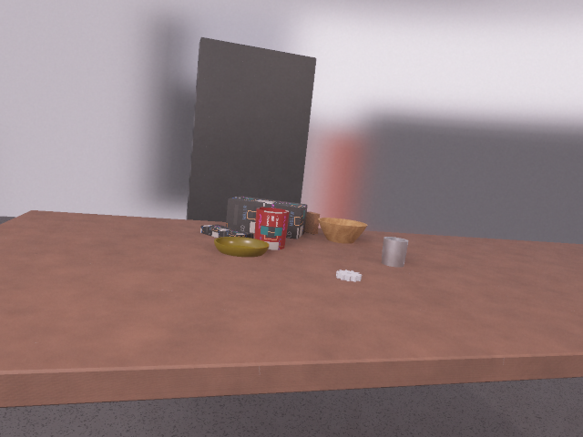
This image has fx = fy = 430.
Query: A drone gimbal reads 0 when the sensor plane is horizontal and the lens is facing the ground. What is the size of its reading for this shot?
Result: roughly 82°
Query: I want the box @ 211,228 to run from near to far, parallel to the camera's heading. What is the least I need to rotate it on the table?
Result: roughly 52°
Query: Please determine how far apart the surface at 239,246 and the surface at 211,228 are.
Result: roughly 4.3 inches
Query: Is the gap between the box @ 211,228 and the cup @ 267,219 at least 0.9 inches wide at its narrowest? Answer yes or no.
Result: no
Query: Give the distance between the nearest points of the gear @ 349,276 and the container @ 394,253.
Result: roughly 5.0 inches
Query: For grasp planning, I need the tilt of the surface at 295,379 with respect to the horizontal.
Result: roughly 90°
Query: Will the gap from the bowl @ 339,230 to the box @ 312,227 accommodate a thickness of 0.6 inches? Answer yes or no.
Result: yes
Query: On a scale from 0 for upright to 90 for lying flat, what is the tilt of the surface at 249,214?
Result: roughly 0°
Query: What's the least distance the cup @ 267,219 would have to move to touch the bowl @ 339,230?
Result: roughly 5.1 inches
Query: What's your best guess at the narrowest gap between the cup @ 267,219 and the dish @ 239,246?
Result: roughly 0.3 inches
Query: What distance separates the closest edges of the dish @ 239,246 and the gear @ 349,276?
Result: roughly 5.7 inches
